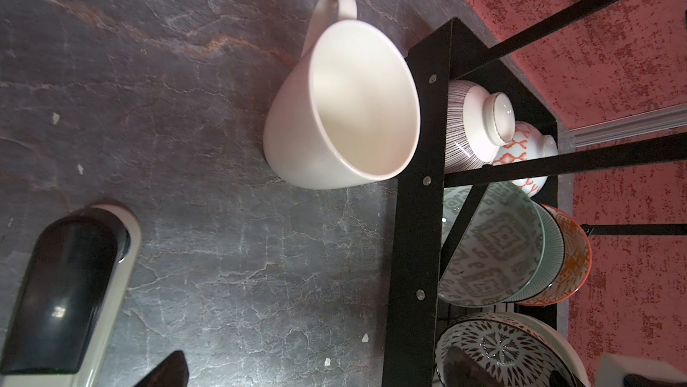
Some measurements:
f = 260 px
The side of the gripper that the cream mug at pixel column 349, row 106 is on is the right.
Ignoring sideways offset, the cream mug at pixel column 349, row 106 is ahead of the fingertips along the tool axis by 14.7 cm.
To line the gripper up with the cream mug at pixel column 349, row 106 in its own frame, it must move 6.9 cm up.
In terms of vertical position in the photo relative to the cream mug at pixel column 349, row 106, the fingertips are further down.
